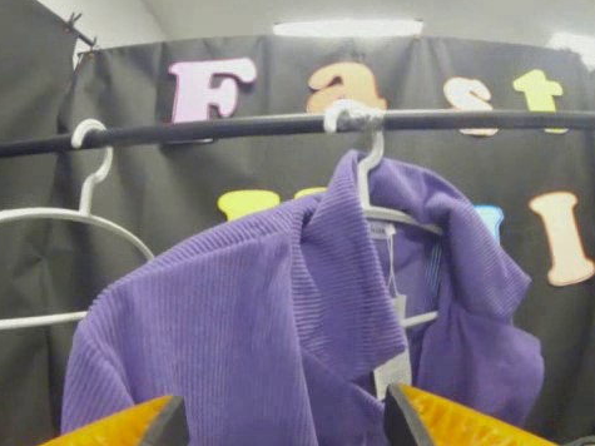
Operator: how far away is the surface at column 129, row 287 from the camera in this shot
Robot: 0.192 m.
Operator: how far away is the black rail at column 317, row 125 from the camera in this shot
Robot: 0.324 m.
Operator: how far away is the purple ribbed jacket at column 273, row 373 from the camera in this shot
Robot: 0.218 m.
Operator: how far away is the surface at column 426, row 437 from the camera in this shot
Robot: 0.108 m.
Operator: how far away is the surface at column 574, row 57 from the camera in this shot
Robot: 0.977 m.
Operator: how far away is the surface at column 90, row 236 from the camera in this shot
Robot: 0.968 m.
